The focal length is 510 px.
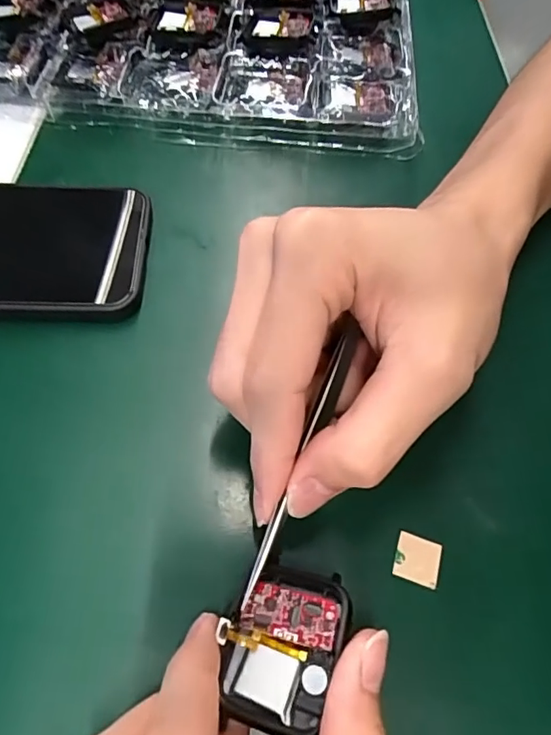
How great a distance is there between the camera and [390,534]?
0.192 meters

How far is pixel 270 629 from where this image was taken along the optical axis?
164mm

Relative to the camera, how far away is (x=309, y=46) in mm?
294

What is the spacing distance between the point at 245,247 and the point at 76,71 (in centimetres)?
21.3

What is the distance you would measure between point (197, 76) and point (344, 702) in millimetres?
313

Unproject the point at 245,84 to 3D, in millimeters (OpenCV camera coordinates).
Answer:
(-18, -171, 294)

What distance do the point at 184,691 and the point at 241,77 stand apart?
0.305m

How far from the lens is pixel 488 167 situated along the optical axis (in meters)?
0.213

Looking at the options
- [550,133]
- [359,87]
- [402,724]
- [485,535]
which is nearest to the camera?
[402,724]

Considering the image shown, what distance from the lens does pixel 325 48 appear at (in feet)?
1.029

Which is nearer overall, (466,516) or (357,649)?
(357,649)

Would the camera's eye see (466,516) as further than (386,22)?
No

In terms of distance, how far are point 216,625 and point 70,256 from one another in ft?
0.597

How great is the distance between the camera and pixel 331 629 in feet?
0.531

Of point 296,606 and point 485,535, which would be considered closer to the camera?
point 296,606

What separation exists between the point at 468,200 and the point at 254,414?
118 millimetres

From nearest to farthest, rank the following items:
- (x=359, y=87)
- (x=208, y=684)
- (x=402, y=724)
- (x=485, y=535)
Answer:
(x=208, y=684) < (x=402, y=724) < (x=485, y=535) < (x=359, y=87)

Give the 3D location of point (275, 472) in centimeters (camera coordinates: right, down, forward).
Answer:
(0.0, 3.4, 16.6)

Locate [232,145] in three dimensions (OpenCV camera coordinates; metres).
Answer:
(-0.025, -0.131, 0.288)

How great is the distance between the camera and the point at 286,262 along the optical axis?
15.0 cm

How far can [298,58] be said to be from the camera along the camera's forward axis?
0.963 feet

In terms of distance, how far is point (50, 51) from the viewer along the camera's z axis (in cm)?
29.9

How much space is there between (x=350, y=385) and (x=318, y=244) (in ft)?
0.205
